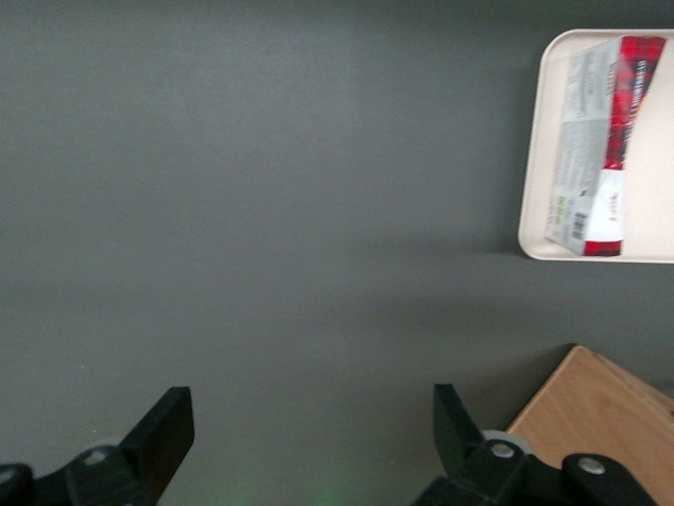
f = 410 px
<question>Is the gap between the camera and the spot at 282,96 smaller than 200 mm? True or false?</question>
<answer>False</answer>
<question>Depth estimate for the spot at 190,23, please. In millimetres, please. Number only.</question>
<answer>479</answer>
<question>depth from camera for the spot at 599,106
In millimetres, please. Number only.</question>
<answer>410</answer>
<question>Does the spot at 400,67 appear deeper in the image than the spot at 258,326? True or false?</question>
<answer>False</answer>
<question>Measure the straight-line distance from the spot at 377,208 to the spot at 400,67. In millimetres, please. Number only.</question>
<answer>167</answer>
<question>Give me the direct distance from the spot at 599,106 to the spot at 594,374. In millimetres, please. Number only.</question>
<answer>313</answer>
